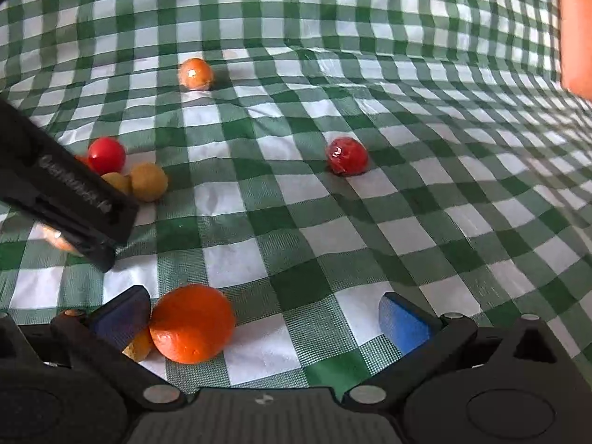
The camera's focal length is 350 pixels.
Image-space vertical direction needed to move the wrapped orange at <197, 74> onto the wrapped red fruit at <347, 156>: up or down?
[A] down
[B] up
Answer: [A]
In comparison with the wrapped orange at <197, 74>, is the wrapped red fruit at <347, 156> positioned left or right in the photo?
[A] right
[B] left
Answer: [A]
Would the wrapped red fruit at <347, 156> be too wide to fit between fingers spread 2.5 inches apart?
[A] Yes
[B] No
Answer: [B]
